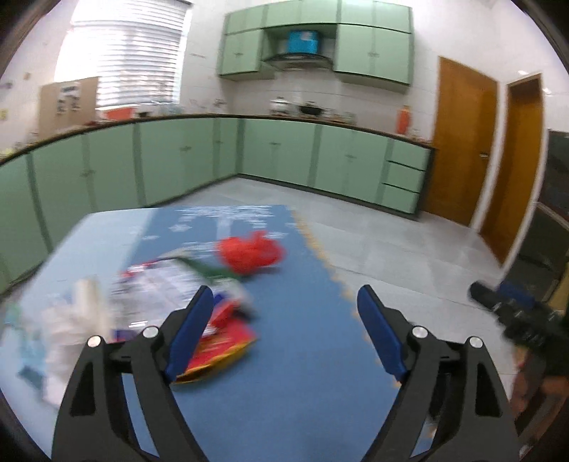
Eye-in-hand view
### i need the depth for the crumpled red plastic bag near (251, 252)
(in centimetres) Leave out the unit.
29.8

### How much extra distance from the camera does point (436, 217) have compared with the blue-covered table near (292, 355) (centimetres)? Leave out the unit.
201.8

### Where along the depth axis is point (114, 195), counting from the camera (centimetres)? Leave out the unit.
122.6

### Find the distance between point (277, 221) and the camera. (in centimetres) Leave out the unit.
46.4

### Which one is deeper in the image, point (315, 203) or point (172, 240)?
point (315, 203)

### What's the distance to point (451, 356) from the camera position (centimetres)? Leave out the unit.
5.3

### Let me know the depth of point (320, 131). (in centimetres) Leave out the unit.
203.8

